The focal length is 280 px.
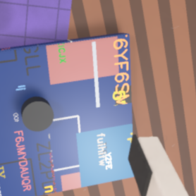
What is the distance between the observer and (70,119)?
292 millimetres

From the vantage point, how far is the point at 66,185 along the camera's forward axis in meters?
0.314

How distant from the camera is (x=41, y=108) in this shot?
260 millimetres

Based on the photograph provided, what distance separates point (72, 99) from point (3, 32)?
0.320 feet

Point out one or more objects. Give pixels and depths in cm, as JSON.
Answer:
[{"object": "cap", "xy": [36, 113], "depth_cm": 26.0}]

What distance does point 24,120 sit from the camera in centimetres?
25.8

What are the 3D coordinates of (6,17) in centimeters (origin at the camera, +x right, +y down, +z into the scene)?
(-8.9, -7.9, 25.9)

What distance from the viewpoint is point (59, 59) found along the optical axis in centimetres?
26.9

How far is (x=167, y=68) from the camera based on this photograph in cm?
33.2

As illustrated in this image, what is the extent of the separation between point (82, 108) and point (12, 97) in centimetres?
7.4

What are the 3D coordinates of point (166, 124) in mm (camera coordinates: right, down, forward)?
(81, 31, 354)

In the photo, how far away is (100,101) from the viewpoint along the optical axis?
297mm

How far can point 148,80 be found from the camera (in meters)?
0.329
